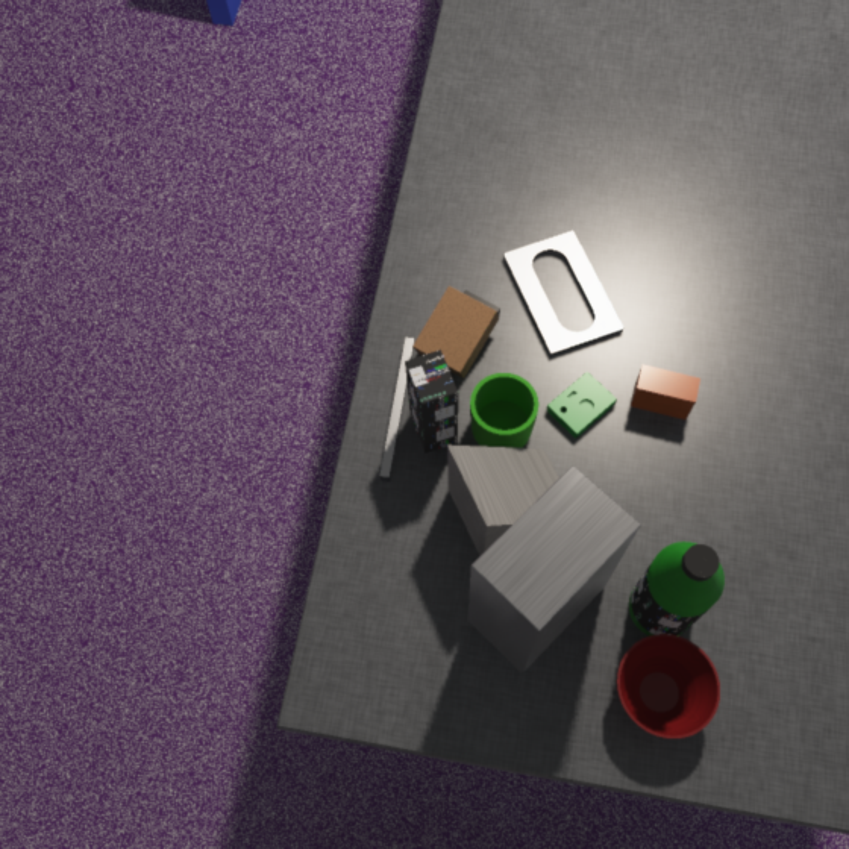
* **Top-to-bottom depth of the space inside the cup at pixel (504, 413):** 0.057 metres
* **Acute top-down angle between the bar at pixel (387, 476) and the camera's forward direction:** 13°
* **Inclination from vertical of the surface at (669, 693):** 89°
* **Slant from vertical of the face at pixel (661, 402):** 1°
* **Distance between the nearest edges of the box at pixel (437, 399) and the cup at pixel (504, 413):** 0.017 metres
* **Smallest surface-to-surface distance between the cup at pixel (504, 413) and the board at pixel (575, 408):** 0.020 metres
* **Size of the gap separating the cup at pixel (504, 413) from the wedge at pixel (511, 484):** 0.008 metres
